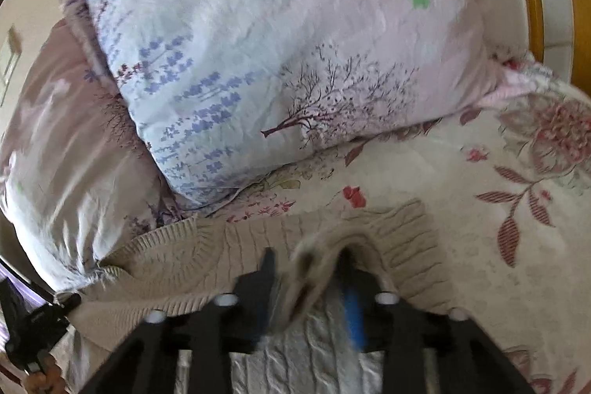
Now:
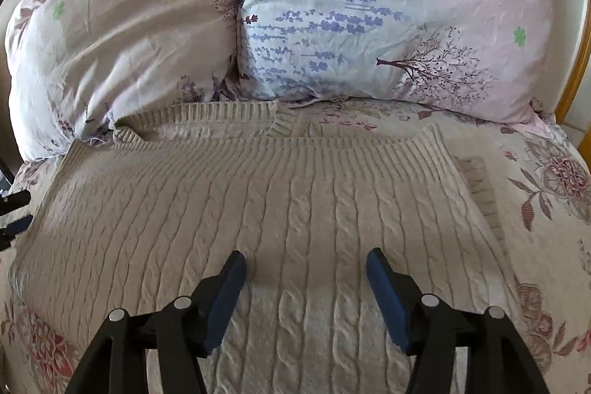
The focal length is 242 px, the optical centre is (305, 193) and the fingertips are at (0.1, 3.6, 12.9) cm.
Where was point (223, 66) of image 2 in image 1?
[152, 192]
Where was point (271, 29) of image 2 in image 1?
[163, 150]
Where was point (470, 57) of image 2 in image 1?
[364, 65]
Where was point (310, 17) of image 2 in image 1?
[182, 125]
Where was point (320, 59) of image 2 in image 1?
[213, 159]
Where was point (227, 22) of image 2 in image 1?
[137, 153]
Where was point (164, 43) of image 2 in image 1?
[100, 194]
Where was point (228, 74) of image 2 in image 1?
[162, 194]
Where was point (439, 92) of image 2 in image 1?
[353, 125]
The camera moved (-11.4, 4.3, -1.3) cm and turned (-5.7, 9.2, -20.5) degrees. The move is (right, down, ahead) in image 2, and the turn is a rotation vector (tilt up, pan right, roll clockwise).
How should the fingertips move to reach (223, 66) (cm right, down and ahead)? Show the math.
Same point in image 1: (152, 192)
Lens distortion: too large to triangulate
Depth ≈ 22.7 cm
Right of the camera ≈ -8.9 cm
Down from the camera ≈ -13.8 cm
From the fingertips = (right, down, depth) - fingertips = (-8.9, -13.8, 22.7) - (0.1, 3.6, 12.9) = (-9.0, -17.4, 9.8) cm
Between the fingers? no
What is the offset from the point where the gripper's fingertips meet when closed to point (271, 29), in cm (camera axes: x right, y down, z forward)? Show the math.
Same point in image 1: (163, 150)
Lens distortion: too large to triangulate
Depth ≈ 19.3 cm
Right of the camera ≈ -3.3 cm
Down from the camera ≈ -15.9 cm
From the fingertips = (right, down, depth) - fingertips = (-3.3, -15.9, 19.3) - (0.1, 3.6, 12.9) = (-3.4, -19.5, 6.4) cm
Between the fingers? no
